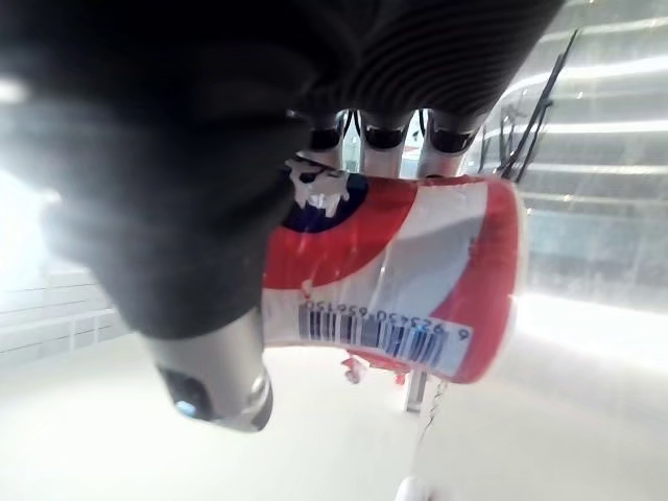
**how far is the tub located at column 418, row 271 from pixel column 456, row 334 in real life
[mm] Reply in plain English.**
The distance separating pixel column 456, row 334 and the tub located at column 418, row 271 is roughly 26 mm.

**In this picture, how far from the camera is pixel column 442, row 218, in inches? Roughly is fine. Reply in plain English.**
Pixel column 442, row 218 sits 4 in from the camera.

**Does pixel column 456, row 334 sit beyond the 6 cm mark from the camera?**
Yes

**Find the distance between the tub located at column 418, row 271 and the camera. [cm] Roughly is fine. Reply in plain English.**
The tub located at column 418, row 271 appears at a camera distance of 10 cm.

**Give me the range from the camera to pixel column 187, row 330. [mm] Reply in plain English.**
Pixel column 187, row 330 sits 71 mm from the camera.

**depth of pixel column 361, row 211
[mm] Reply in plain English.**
The z-distance from the camera to pixel column 361, row 211 is 110 mm.

